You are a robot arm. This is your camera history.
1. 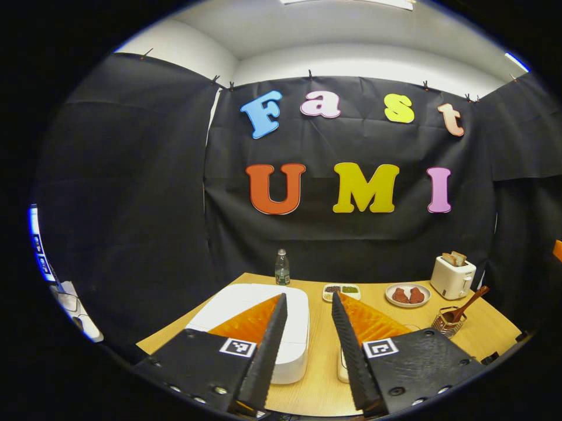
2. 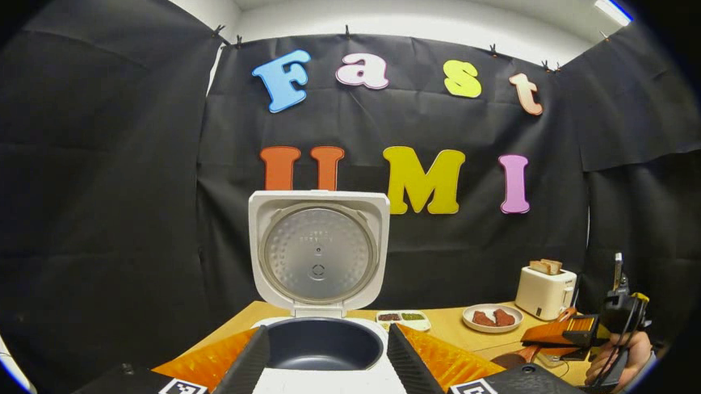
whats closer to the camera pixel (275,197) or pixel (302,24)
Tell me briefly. Pixel (275,197) is the nearer one.
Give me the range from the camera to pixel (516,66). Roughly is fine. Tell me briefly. It's roughly 96 cm from the lens.
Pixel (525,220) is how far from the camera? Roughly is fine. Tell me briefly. Its depth is about 93 cm.
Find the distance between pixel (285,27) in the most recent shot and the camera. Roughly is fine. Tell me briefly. Depth: 101 cm.
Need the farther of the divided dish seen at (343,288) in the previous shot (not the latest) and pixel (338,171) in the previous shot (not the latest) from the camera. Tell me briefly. My answer is pixel (338,171) in the previous shot (not the latest).
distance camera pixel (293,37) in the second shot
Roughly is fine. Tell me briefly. Somewhere near 98 cm.
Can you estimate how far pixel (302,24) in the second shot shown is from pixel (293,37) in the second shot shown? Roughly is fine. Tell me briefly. 14 cm
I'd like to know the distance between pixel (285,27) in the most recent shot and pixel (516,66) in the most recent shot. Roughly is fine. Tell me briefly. About 118 cm.
